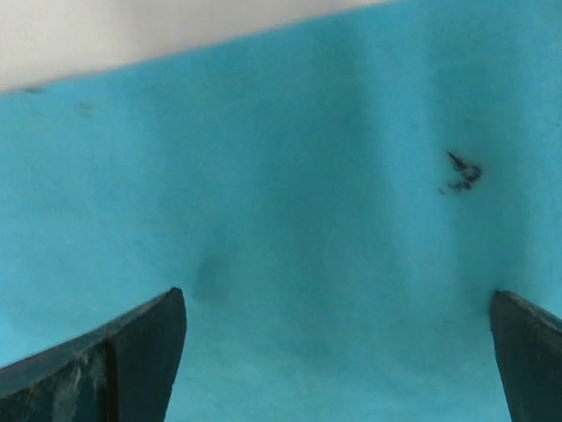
How should I move, left or right, to get my gripper in line with the turquoise cloth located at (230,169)? Format: JSON

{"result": "left"}

What is the depth value of the turquoise cloth? (Unit: inches) Format: JSON

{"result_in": 5.9}

